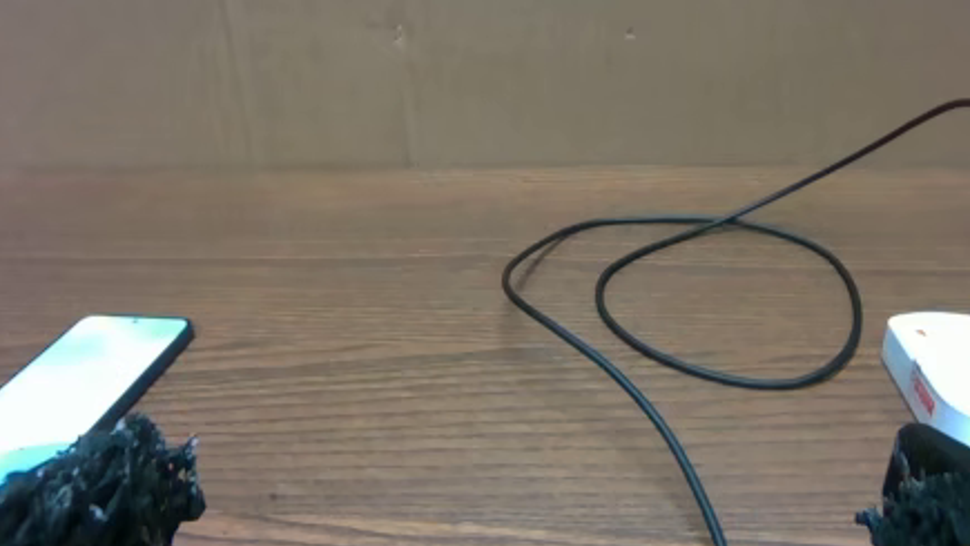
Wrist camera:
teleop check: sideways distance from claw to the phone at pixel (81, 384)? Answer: Close to 24.5 centimeters to the left.
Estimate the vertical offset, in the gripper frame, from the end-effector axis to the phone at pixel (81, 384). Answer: It's 18.1 centimeters down in the gripper's frame.
